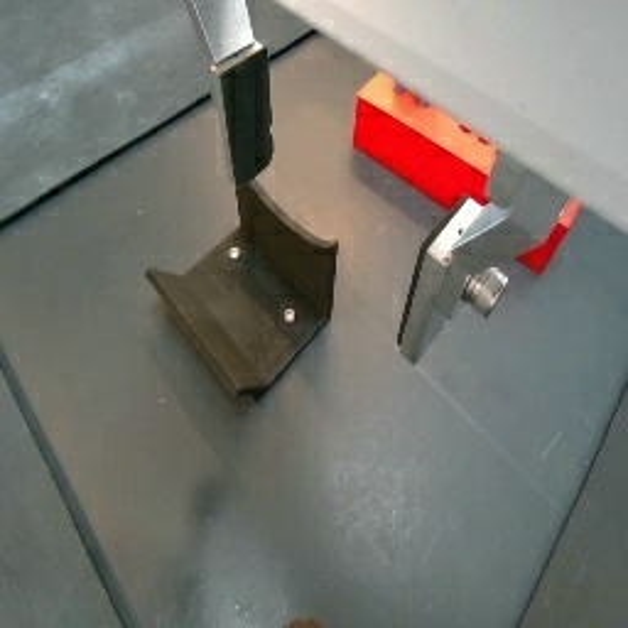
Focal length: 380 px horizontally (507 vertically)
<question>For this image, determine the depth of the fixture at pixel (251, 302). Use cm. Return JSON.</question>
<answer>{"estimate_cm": 34.4}</answer>
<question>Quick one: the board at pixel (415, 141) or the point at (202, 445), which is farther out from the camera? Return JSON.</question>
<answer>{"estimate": "board at pixel (415, 141)"}</answer>
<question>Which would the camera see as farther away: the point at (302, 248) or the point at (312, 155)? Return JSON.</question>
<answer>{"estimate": "point at (312, 155)"}</answer>
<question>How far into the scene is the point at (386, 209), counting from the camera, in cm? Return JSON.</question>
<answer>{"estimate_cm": 40.7}</answer>
